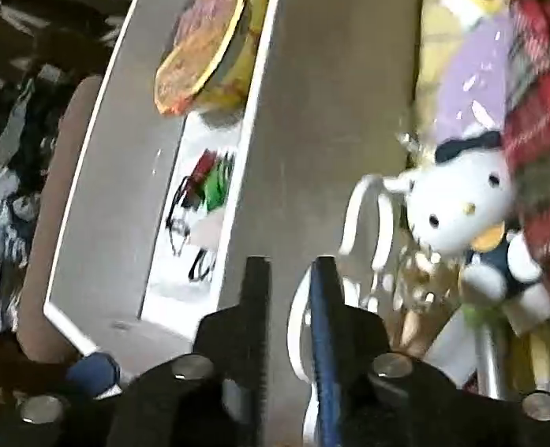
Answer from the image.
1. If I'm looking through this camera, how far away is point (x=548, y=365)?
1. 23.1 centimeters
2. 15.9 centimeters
2.
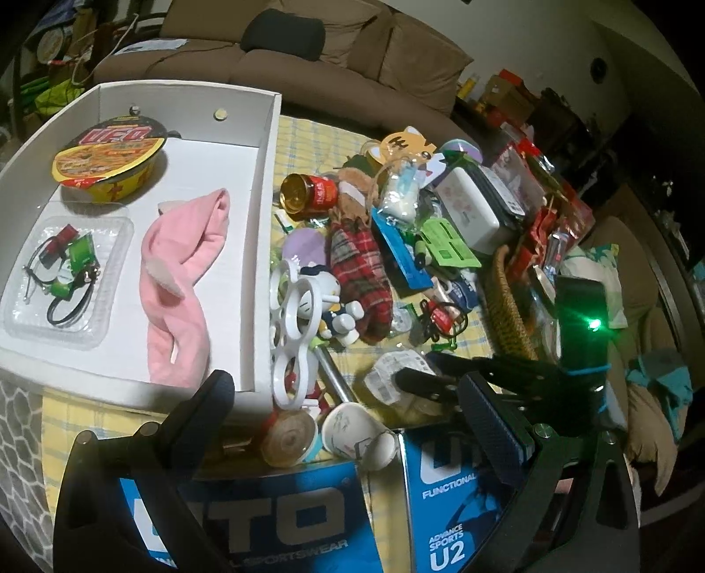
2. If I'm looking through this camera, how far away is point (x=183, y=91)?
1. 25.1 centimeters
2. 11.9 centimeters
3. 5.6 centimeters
1.
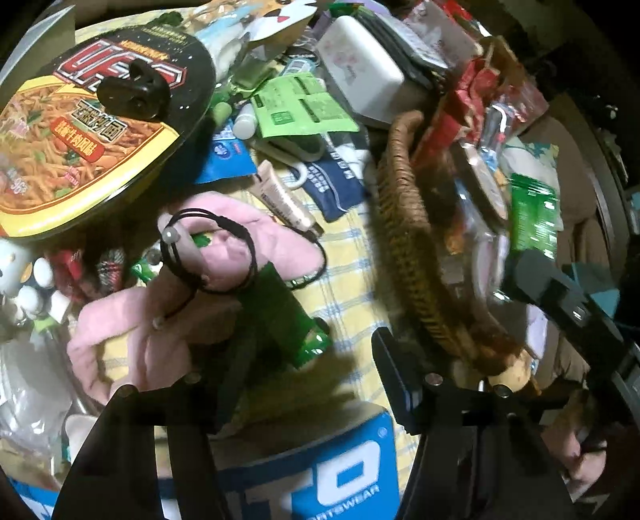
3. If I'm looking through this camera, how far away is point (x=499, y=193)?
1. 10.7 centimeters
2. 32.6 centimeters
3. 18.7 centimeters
3.
